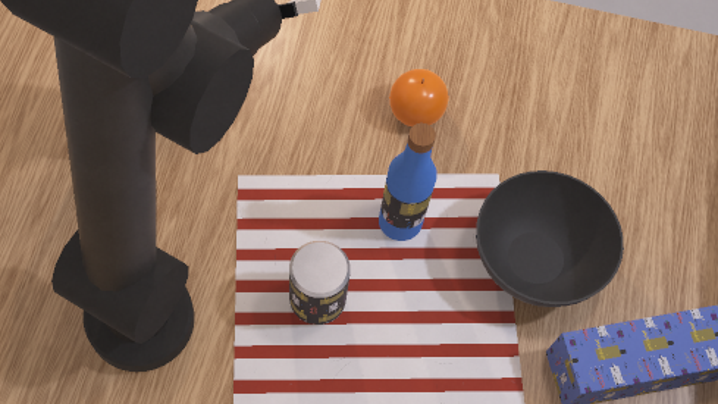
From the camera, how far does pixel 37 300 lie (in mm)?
1160

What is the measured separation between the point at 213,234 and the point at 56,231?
0.21 metres

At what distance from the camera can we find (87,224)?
2.902 ft

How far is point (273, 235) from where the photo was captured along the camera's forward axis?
122.0cm

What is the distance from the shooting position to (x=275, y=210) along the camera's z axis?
1.24 m

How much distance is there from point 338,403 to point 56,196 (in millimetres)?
481

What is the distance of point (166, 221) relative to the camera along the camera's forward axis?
1222 millimetres

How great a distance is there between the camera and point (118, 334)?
3.573 feet

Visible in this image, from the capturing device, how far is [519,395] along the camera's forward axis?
1.15 meters

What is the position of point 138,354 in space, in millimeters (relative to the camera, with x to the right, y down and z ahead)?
(-273, 189, 1101)

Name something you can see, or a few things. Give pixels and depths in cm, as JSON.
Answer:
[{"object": "box", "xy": [642, 356], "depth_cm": 110.0}, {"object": "bottle", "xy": [408, 185], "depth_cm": 109.5}, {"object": "can", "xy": [319, 282], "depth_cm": 107.7}, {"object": "bowl", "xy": [548, 238], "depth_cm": 124.0}]

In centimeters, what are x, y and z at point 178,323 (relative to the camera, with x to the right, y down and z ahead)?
(-22.7, 15.3, 112.3)

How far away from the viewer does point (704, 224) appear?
1.27 meters
